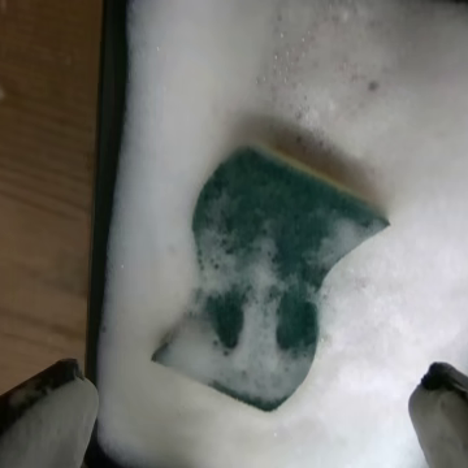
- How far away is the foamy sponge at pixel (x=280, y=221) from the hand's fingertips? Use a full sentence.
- Right now, the foamy sponge is 10.3 centimetres from the gripper tips.
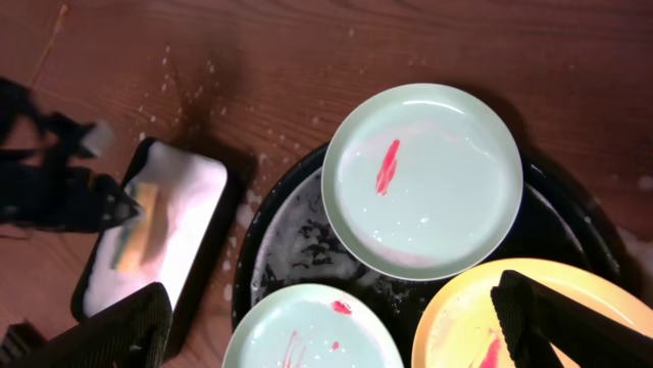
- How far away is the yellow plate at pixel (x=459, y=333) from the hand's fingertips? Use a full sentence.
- Right now, the yellow plate is 24.0 centimetres from the gripper tips.
